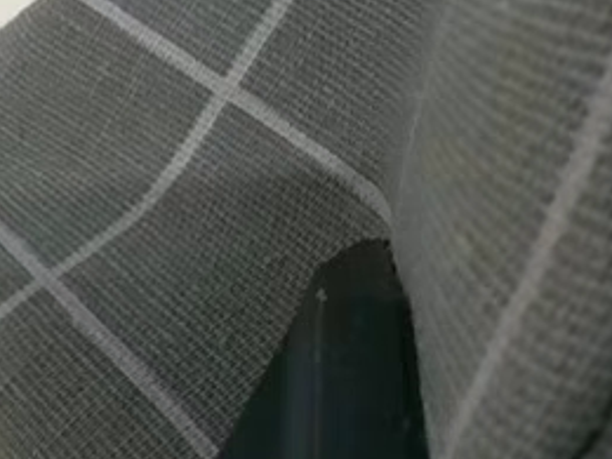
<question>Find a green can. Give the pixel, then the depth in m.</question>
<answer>I can't spot any green can.</answer>
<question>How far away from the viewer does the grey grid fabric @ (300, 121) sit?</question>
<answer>0.108 meters</answer>
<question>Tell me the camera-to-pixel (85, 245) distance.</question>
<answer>0.114 meters</answer>
